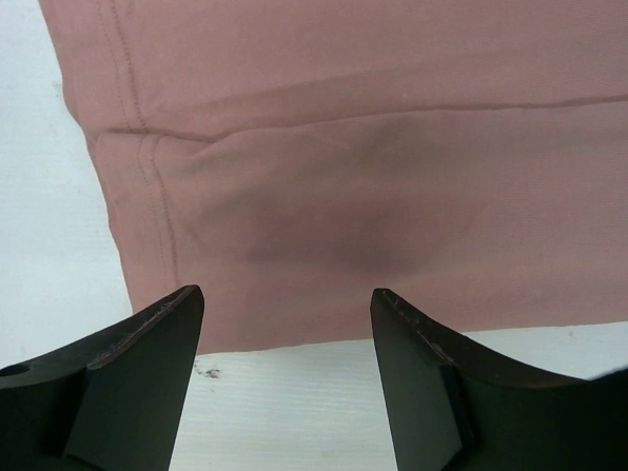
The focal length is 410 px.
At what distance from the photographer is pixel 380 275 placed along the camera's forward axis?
0.673 feet

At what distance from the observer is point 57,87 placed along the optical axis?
7.28 inches

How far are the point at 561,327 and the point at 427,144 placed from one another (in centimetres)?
12.2

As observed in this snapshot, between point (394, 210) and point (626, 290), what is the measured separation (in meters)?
0.13

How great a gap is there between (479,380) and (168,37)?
180 millimetres

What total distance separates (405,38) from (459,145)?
0.05 m

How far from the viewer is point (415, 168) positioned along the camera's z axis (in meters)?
0.19

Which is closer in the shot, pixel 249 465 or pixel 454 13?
pixel 454 13

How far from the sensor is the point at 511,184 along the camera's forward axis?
0.19m

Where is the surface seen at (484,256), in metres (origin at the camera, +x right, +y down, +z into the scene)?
(0.082, 0.010, 0.202)

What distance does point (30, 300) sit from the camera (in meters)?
0.22

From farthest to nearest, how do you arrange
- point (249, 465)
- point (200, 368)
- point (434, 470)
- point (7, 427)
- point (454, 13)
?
1. point (249, 465)
2. point (200, 368)
3. point (454, 13)
4. point (434, 470)
5. point (7, 427)

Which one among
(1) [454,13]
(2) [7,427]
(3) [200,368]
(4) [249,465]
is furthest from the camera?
(4) [249,465]

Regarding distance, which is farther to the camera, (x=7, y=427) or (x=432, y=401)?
(x=432, y=401)

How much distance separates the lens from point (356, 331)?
0.699ft

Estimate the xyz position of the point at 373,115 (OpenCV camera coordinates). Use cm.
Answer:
(2.6, -5.3, 18.5)

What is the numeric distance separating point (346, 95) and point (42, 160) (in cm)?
14.8

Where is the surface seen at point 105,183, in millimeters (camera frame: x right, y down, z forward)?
(-101, -25, 196)

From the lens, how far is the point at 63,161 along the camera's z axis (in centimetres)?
19.4

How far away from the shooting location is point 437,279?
20.5 cm

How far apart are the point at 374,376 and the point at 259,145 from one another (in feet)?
0.45

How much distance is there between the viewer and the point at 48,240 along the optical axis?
0.21 m
